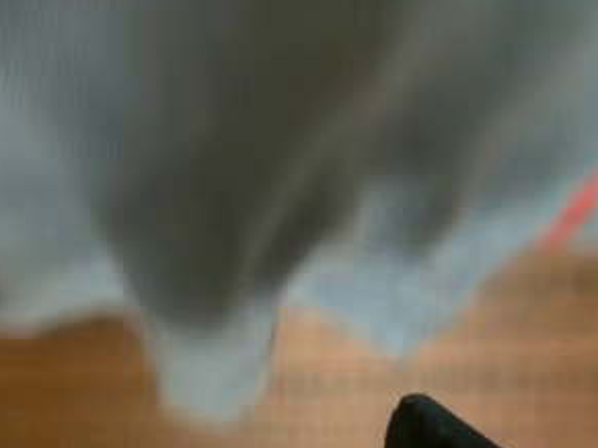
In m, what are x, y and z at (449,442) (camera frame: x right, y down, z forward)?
(0.017, 0.025, 0.082)

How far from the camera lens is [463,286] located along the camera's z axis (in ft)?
0.460

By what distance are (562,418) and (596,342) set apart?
0.020 meters

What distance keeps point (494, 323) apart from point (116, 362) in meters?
0.085

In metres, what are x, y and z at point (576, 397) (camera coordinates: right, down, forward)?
(0.057, 0.036, 0.152)

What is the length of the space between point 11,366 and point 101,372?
0.081 feet

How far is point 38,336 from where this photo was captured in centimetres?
15.7

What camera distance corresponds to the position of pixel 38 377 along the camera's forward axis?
0.535 ft

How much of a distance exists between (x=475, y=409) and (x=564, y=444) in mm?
20

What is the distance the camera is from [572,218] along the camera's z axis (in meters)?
0.132

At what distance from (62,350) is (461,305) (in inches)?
3.63

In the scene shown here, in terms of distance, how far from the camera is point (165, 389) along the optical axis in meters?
0.161

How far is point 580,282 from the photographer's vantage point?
13.9 centimetres

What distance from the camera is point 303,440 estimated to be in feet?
0.539

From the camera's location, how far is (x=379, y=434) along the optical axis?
0.530 ft

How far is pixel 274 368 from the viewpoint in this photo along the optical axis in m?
0.155

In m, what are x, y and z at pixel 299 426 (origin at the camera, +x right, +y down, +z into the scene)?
(-0.001, 0.048, 0.162)
